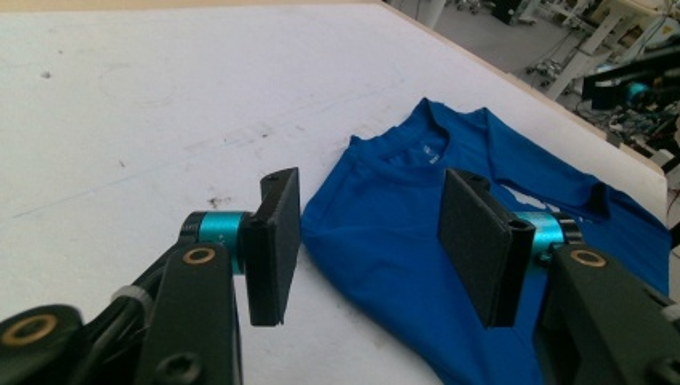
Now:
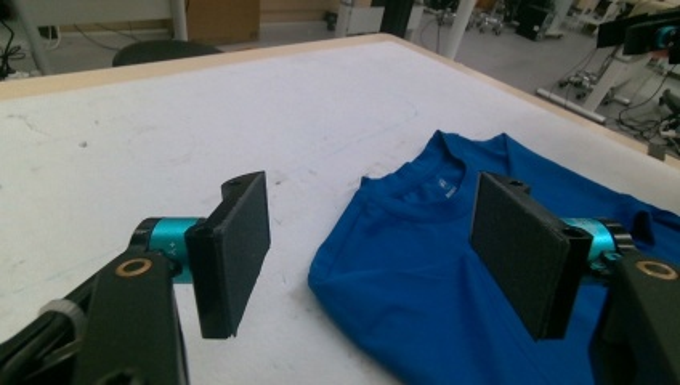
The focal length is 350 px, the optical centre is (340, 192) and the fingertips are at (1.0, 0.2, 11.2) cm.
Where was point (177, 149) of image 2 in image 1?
[155, 91]
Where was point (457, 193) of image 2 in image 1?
[441, 160]
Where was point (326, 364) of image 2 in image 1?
[316, 313]
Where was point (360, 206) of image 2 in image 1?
[349, 164]
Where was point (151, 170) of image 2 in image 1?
[127, 111]
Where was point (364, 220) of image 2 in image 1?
[353, 179]
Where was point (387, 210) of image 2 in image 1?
[375, 171]
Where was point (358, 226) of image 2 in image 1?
[347, 183]
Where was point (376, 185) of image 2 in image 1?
[364, 146]
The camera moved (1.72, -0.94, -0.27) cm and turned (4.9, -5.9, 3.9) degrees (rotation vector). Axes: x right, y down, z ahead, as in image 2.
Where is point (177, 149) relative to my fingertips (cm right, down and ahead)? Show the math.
In image 1: (155, 91)
Lens distortion: small
Corrected for the turn = (155, 91) rotated by (-4.9, 5.9, -3.9) degrees = (197, 137)
Parallax in x = 197 - 177 = 20 px
Pixels from centre = 197 - 340 = -143 px
Depth = (focal length * move right - pixels from centre * move ahead) / parallax = (350 * 1.72 - (-143) * (-0.27)) / 20 = (602 - 38.61) / 20 = 563.39 / 20 = 28.2 cm
Right of the camera = (x - centre x) * depth / focal length = (177 - 340) * 28.2 / 350 = -13.1 cm
Down from the camera = (y - centre y) * depth / focal length = (149 - 192) * 28.2 / 350 = -3.5 cm
From the fingertips = (right, down, depth) - fingertips = (-13.1, -3.5, 28.2) - (1.0, 0.2, 11.2) = (-14.1, -3.7, 17.0) cm
Would the fingertips close on that exact spot? no
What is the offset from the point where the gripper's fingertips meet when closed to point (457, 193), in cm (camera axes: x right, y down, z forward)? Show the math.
In image 1: (441, 160)
Lens distortion: small
Corrected for the turn = (441, 160) rotated by (-4.9, 5.9, -3.9) degrees = (479, 181)
Parallax in x = 479 - 457 = 22 px
Pixels from centre = 479 - 340 = 139 px
Depth = (focal length * move right - pixels from centre * move ahead) / parallax = (350 * 1.72 - 139 * (-0.27)) / 22 = (602 - (-37.53)) / 22 = 639.53 / 22 = 29.1 cm
Right of the camera = (x - centre x) * depth / focal length = (457 - 340) * 29.1 / 350 = 9.7 cm
Down from the camera = (y - centre y) * depth / focal length = (193 - 192) * 29.1 / 350 = 0.1 cm
From the fingertips = (right, down, depth) - fingertips = (9.7, 0.1, 29.1) - (1.0, 0.2, 11.2) = (8.7, -0.1, 17.9) cm
Would the fingertips close on that exact spot? no
